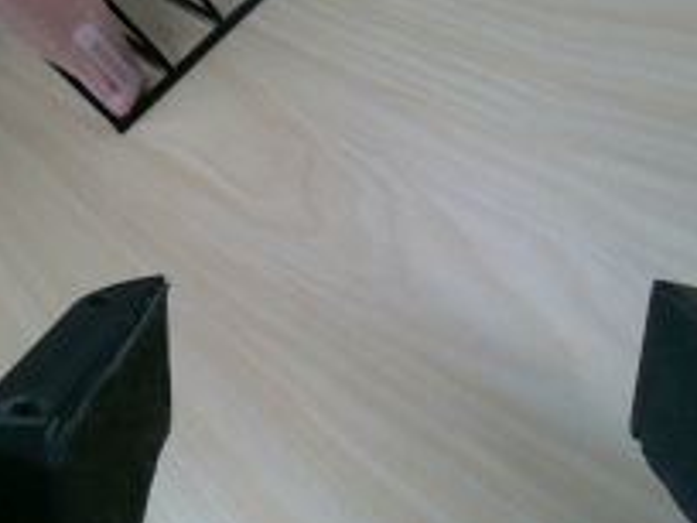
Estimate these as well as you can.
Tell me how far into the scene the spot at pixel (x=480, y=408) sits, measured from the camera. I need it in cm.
19.0
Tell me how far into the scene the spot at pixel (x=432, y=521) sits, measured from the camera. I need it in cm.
18.1
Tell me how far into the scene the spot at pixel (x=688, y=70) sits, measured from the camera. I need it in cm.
21.8
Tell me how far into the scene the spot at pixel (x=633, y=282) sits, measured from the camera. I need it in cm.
19.1
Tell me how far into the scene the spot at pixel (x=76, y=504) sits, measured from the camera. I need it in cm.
6.8
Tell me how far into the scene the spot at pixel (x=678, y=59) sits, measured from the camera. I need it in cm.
22.1
